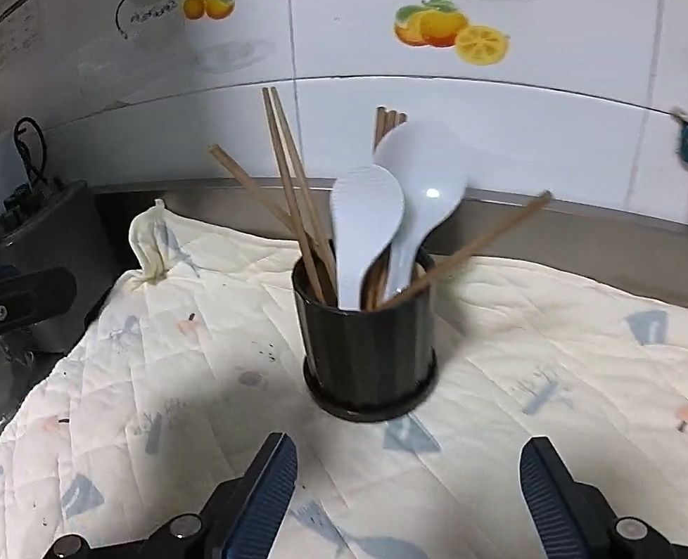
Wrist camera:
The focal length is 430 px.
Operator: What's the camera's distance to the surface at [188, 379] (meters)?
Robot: approximately 0.382 m
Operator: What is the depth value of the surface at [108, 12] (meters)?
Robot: approximately 0.394 m
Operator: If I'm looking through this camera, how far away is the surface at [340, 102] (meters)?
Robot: approximately 0.395 m
